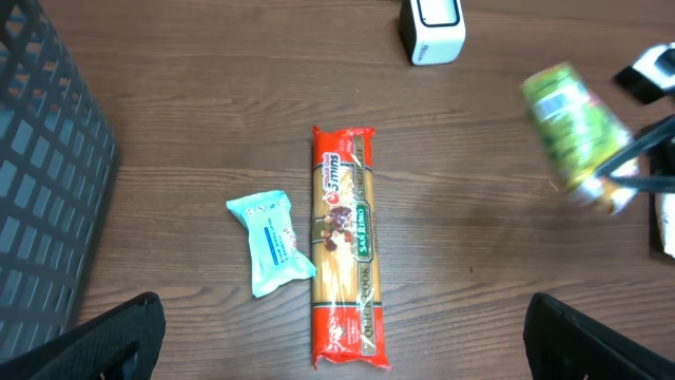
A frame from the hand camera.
whats the distance to the quick-cook pasta packet at (348, 321) from the gripper fingers -> Looks like 12.3 in.
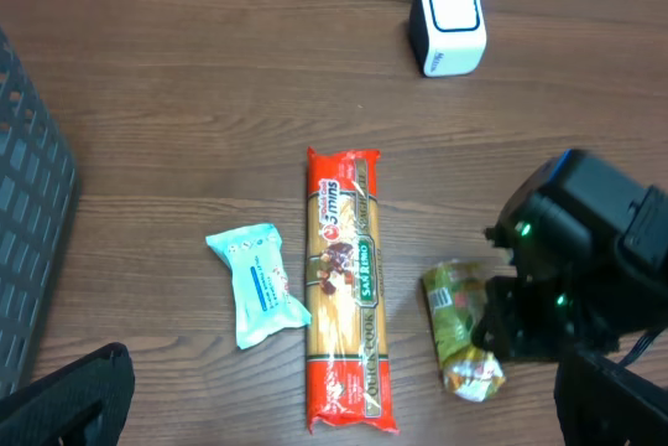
whats the distance to the quick-cook pasta packet at (349, 379) from the gripper fingers -> Looks like 12.3 in.
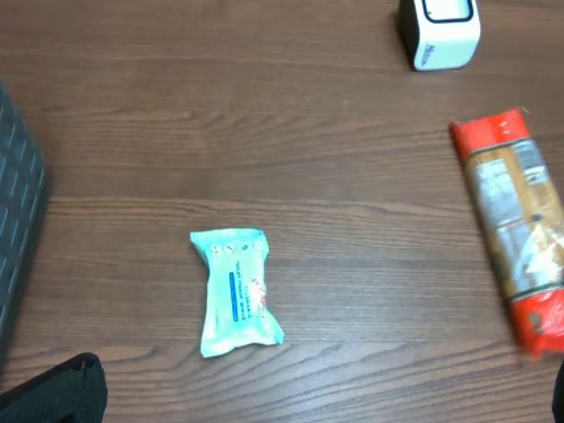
whats the distance to the teal wipes packet at (240, 325) from the gripper fingers -> Looks like 12.5 in.
